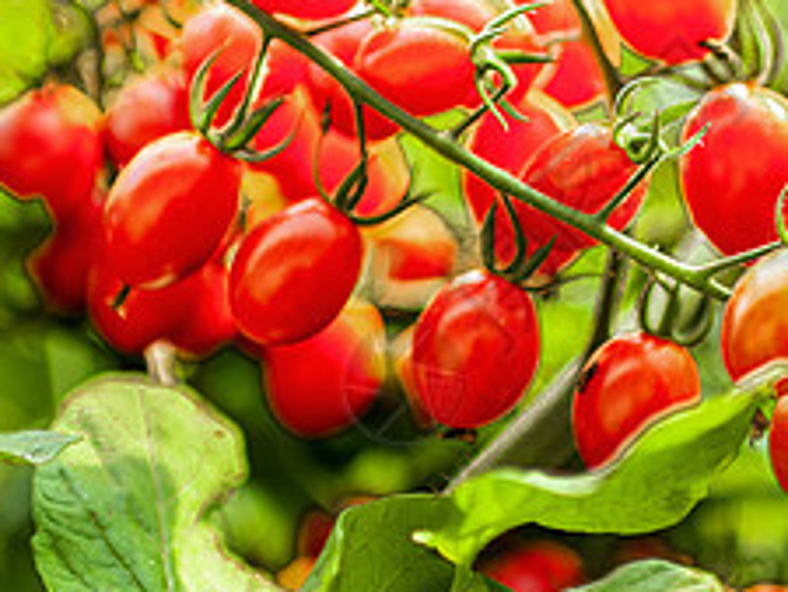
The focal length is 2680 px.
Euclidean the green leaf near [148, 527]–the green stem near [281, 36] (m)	0.105
